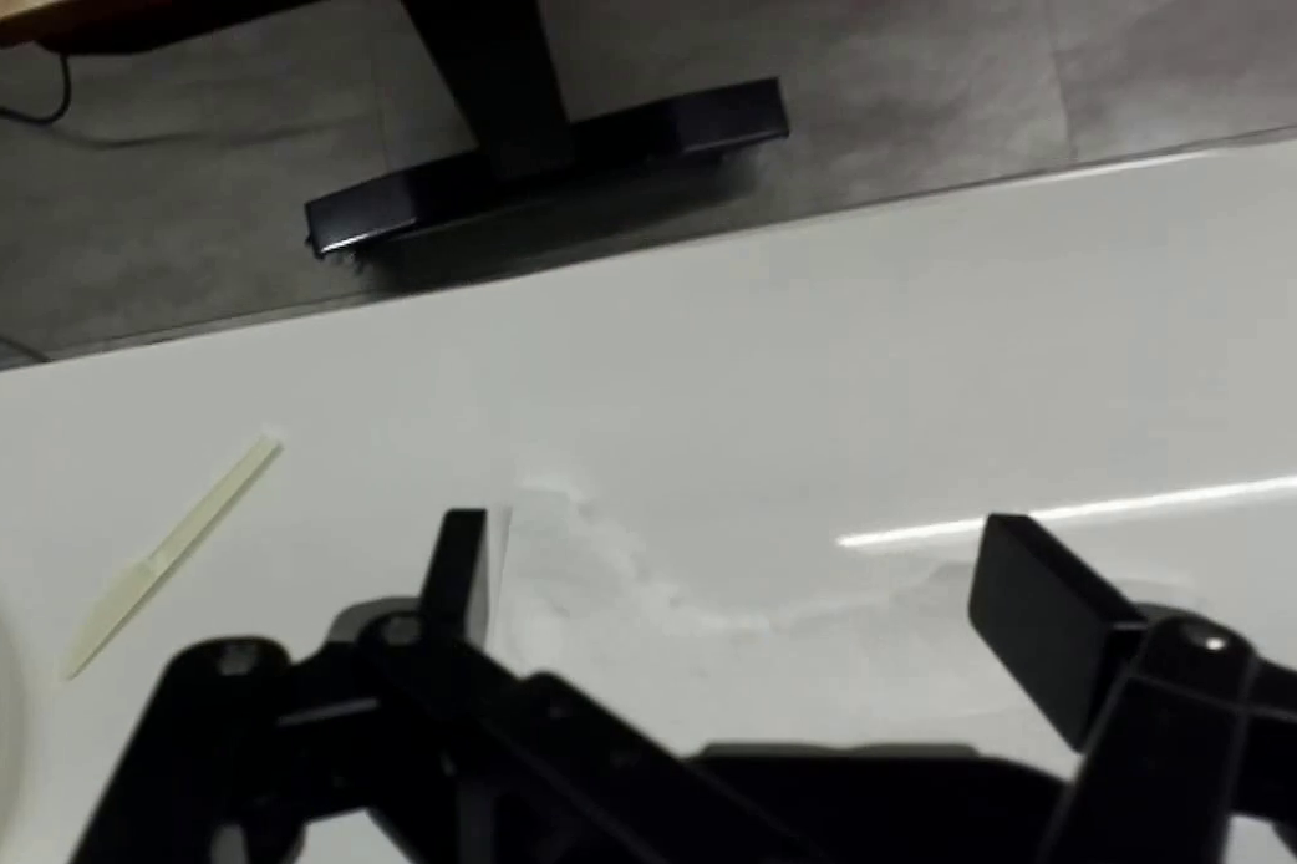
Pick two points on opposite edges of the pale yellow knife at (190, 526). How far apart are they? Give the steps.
True span ≈ 14.4 cm
Edge pixels: (66, 661), (273, 437)
Span in pixels = √((273 − 66)² + (661 − 437)²) = 305 px
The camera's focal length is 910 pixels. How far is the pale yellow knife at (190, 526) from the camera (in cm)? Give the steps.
Depth = focal length × true span / span in pixels = 910 × 14.4 / 305 = 43.0 cm
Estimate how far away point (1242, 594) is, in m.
0.37
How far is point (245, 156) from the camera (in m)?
1.31
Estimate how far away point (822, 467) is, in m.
0.39
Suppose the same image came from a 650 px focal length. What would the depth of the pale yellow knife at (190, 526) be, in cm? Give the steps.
Depth = focal length × true span / span in pixels = 650 × 14.4 / 305 = 30.7 cm
